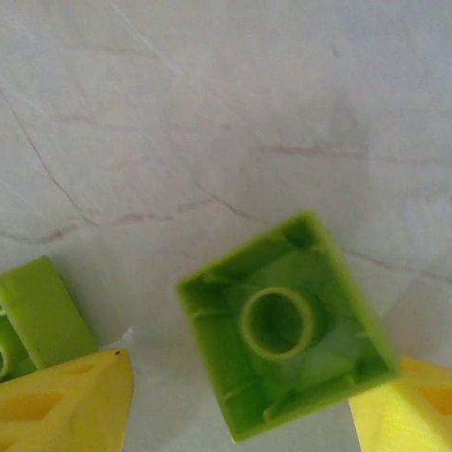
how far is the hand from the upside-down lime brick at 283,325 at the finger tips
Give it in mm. ~22 millimeters
